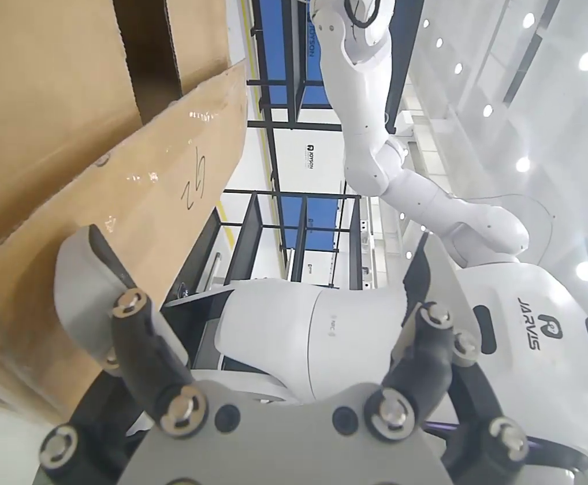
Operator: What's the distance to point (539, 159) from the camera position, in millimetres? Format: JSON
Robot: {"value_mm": 4103}
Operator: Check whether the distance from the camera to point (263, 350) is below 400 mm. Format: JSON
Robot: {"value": false}
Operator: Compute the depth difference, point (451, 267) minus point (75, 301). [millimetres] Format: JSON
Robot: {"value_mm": 31}
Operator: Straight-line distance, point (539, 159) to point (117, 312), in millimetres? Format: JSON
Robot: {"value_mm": 5733}
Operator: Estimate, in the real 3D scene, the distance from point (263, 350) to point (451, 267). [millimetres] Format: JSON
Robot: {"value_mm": 454}
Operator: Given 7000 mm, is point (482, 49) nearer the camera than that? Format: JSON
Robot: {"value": true}
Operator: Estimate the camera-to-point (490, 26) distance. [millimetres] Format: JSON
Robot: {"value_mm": 4254}
